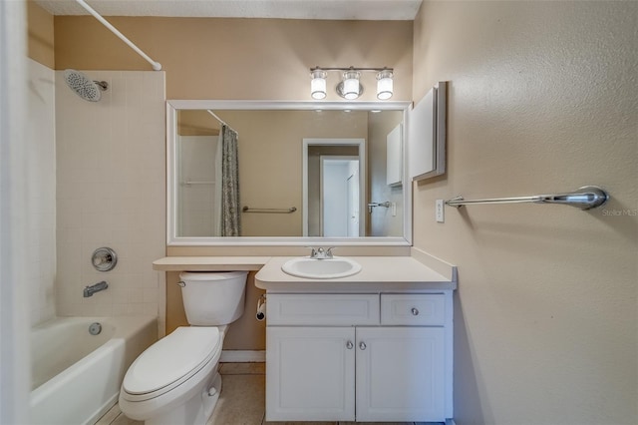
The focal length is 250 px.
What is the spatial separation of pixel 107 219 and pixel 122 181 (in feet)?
0.94

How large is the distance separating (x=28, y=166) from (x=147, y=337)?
1741 mm

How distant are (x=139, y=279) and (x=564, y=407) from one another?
2159 millimetres

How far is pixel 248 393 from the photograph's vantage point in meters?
1.48

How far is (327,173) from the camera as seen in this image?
173 centimetres

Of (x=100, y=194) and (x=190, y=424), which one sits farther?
(x=100, y=194)

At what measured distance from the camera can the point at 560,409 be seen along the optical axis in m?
0.65

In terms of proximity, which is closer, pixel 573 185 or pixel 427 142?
pixel 573 185

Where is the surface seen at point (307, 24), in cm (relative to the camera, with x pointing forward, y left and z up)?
(169, 8, 129)

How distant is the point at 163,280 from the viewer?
5.58 feet

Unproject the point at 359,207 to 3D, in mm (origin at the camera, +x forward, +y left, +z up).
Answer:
(1740, -287, 39)

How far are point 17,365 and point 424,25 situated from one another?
6.74 ft

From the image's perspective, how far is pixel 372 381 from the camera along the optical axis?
1.15 meters

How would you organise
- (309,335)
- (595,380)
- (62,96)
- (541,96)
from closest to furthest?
1. (595,380)
2. (541,96)
3. (309,335)
4. (62,96)

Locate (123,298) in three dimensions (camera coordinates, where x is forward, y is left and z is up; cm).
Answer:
(169, 135, -59)

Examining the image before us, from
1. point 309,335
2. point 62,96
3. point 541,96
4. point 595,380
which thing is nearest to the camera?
point 595,380

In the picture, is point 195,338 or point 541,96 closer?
point 541,96

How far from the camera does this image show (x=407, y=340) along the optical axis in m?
1.14

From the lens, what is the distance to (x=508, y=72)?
813 mm

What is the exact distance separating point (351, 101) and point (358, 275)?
1.17 meters

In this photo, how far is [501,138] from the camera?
847 millimetres

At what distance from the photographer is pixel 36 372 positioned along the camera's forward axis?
4.75 ft

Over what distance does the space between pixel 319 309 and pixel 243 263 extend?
604mm
